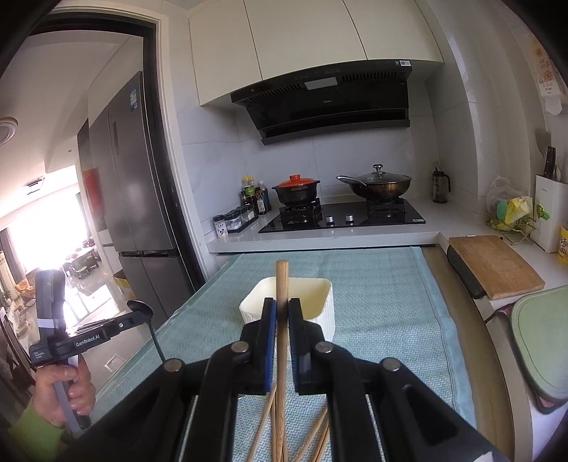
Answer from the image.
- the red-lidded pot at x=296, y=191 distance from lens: 103.6 cm
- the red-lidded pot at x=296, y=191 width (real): 21.6 cm
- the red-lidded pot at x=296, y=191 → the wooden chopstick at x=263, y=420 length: 94.7 cm
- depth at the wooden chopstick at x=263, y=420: 27.3 cm
